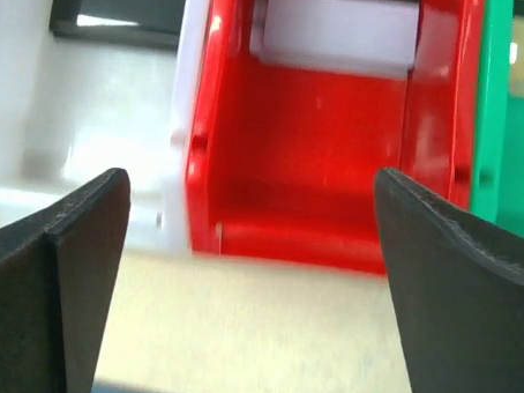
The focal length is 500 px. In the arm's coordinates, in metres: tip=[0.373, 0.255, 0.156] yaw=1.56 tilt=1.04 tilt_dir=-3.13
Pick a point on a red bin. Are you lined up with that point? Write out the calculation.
Red bin: at (312, 177)
Spot straight below the gripper: (263, 189)
Error right in the image: about 0.028 m
Error up in the image: about 0.006 m
Image right, in the arm's axes = (cos(yaw), sin(yaw)) = (cos(1.56), sin(1.56)) = (0.011, 1.000)
Image up, in the arm's axes = (-sin(yaw), cos(yaw)) = (-1.000, 0.011)
Move = error right * image right + error up * image up = 0.028 * (0.011, 1.000) + 0.006 * (-1.000, 0.011) = (-0.006, 0.028) m
New position = tip + move = (0.373, 0.255) + (-0.006, 0.028) = (0.367, 0.283) m
Length of the move = sqrt((-0.006)^2 + 0.028^2) = 0.029 m
Lined up (within 0.02 m)? 0.029 >= 0.02, so no
